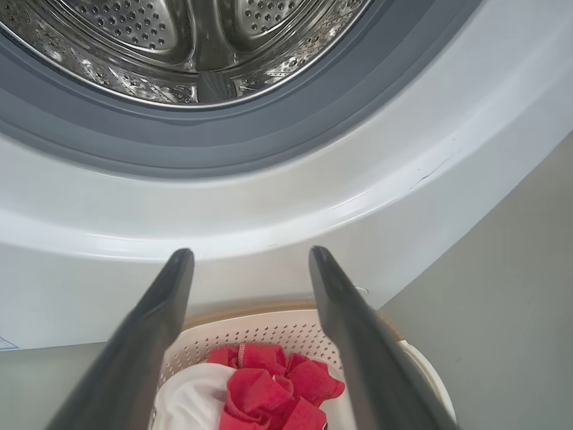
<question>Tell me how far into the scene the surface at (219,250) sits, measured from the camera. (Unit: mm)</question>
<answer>294 mm.</answer>
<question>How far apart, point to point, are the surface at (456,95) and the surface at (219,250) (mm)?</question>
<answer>233 mm.</answer>
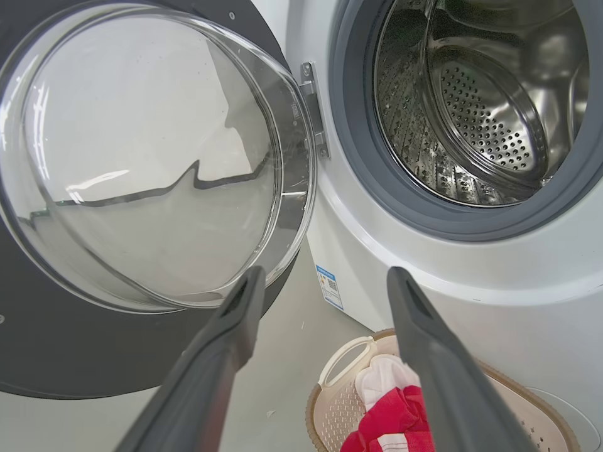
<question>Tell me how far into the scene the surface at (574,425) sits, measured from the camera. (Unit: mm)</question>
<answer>351 mm.</answer>
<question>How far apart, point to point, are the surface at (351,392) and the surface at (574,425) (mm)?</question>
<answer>312 mm.</answer>
